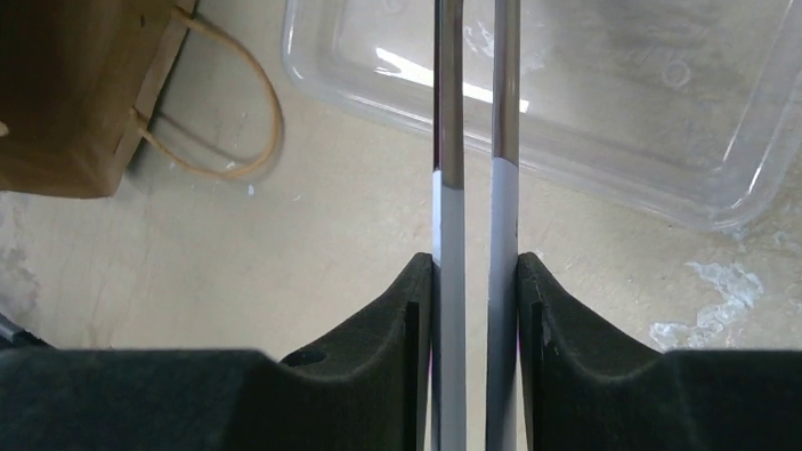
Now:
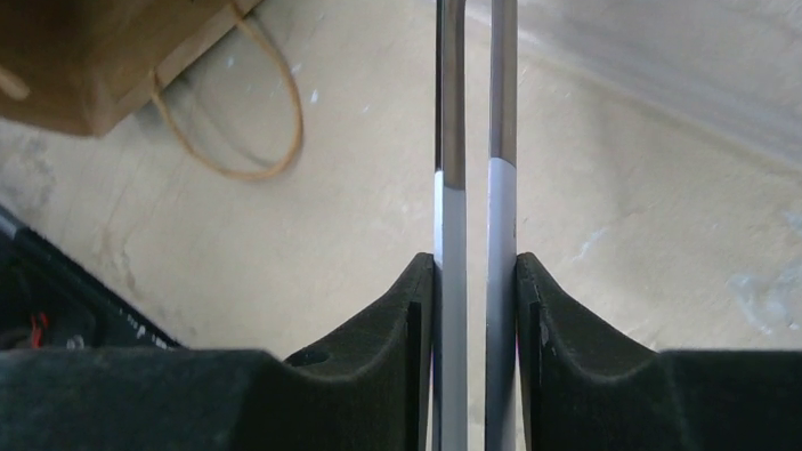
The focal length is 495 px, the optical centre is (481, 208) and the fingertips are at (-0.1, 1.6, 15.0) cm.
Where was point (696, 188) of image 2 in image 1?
[607, 247]
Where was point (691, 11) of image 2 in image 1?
[574, 79]
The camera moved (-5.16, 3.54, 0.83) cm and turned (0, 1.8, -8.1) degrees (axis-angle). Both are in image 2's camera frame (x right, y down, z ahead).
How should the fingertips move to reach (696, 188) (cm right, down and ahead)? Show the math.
Match in image 1: (607, 247)
Lens distortion: small
Corrected for the turn = (607, 247) rotated by (0, -1.8, 8.1) degrees = (584, 263)
Shift in x = 584 - 696 = -112 px
Pixels from centre = 584 - 481 = 103 px
Depth = (focal length × move right - pixels from centre × move ahead) / shift = (495 × (-5.16) - 103 × 0.83) / (-112) = (-2554.2 - 85.49) / (-112) = -2639.69 / (-112) = 23.6 cm
Right of the camera = (x - centre x) × depth / focal length = (696 - 481) × 23.6 / 495 = 10.3 cm
Down from the camera = (y - centre y) × depth / focal length = (188 - 208) × 23.6 / 495 = -1.0 cm
Offset = (right, down, depth) - fingertips = (10.3, -1.0, 23.6) - (-0.1, 1.6, 15.0) = (10.4, -2.6, 8.6) cm
If I closed now, would that point be between the fingertips? no
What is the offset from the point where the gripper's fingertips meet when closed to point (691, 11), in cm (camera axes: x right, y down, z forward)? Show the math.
Match in image 1: (574, 79)
Lens distortion: small
Corrected for the turn = (574, 79) rotated by (0, -1.8, 8.1) degrees = (575, 93)
Shift in x = 575 - 691 = -116 px
Pixels from centre = 575 - 481 = 94 px
Depth = (focal length × move right - pixels from centre × move ahead) / shift = (495 × (-5.16) - 94 × 0.83) / (-116) = (-2554.2 - 78.02) / (-116) = -2632.22 / (-116) = 22.7 cm
Right of the camera ≈ 9.8 cm
Down from the camera ≈ -9.1 cm
Offset = (right, down, depth) - fingertips = (9.8, -9.1, 22.7) - (-0.1, 1.6, 15.0) = (9.9, -10.7, 7.7) cm
If I closed now, would that point be between the fingertips? no
